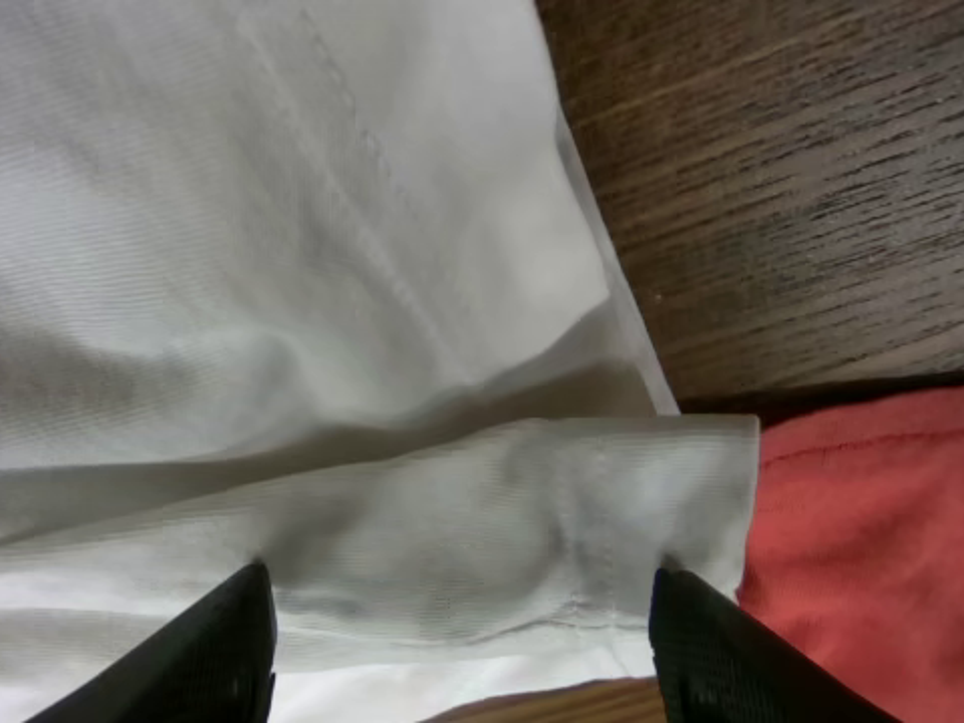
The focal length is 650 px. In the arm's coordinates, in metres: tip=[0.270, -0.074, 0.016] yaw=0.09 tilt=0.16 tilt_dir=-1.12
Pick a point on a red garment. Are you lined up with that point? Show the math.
Red garment: pixel (936, 543)
Where the gripper would land: (474, 564)
Gap right in the picture ≈ 0.092 m
Gap up in the picture ≈ -0.018 m (measured in the arm's xy plane; from this camera angle, the point appears above the landing spot)
Picture right, in the arm's axes = (cos(yaw), sin(yaw)) = (cos(0.09), sin(0.09)) = (0.996, 0.090)
Picture up, in the arm's axes = (-sin(yaw), cos(yaw)) = (-0.090, 0.996)
Move = gap right × picture right + gap up × picture up = 0.092 × (0.996, 0.090) + (-0.018) × (-0.090, 0.996) = (0.093, -0.010) m
Goal = tip + move = (0.270, -0.074) + (0.093, -0.010) = (0.363, -0.084) m
Distance to move = √(0.093² + (-0.010)²) = 0.094 m
Lined up (within 0.02 m)? 0.094 ≥ 0.02, so no
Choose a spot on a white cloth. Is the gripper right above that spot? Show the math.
White cloth: pixel (231, 268)
Where the gripper would land: (474, 564)
Gap right in the picture ≈ -0.030 m
Gap up in the picture ≈ 0.046 m
Picture right, in the arm's axes = (cos(yaw), sin(yaw)) = (cos(0.09), sin(0.09)) = (0.996, 0.090)
Picture up, in the arm's axes = (-sin(yaw), cos(yaw)) = (-0.090, 0.996)
Move = gap right × picture right + gap up × picture up = -0.030 × (0.996, 0.090) + 0.046 × (-0.090, 0.996) = (-0.034, 0.043) m
Goal = tip + move = (0.270, -0.074) + (-0.034, 0.043) = (0.236, -0.031) m
Distance to move = √((-0.034)² + 0.043²) = 0.055 m
Lined up (within 0.02 m)? 0.055 ≥ 0.02, so no
